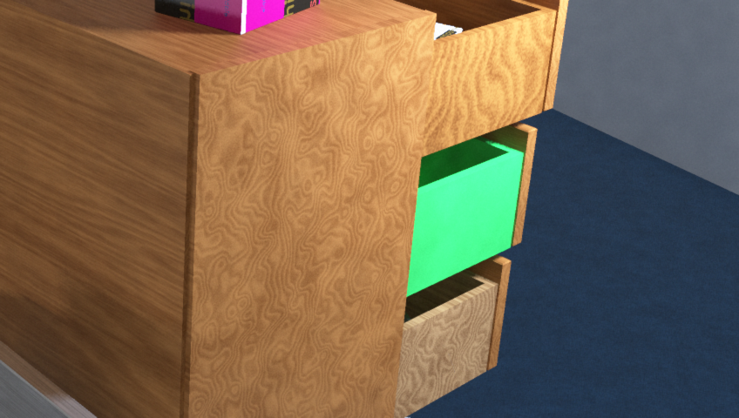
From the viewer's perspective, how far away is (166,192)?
83.4 centimetres

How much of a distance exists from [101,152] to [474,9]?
0.382 meters

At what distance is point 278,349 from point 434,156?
0.299m

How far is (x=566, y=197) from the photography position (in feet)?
12.690

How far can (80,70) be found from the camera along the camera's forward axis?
2.820 feet

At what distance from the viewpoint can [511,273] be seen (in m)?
3.416

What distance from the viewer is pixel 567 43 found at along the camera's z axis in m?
4.402

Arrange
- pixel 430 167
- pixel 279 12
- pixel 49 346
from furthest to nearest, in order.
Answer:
pixel 430 167 > pixel 49 346 > pixel 279 12

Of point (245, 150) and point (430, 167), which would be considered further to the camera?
point (430, 167)

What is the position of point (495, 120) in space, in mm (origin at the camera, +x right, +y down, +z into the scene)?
(97, -68, 1070)

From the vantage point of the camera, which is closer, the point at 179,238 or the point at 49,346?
the point at 179,238

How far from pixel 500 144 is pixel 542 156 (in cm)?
302.8

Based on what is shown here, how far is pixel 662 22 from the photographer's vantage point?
4080 mm

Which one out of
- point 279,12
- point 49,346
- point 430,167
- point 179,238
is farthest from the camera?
point 430,167

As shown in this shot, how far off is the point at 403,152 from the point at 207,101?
0.203 meters

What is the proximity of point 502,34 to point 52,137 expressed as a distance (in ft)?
1.129

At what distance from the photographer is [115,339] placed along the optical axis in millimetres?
912

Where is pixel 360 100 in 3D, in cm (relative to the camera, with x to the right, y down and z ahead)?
(-0.6, -7.1, 90.9)

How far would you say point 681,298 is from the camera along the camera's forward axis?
3369 millimetres

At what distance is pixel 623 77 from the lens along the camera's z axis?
4.244m

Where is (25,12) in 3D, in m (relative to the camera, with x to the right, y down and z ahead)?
(-0.218, -0.125, 0.882)

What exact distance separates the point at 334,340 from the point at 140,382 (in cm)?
14.6
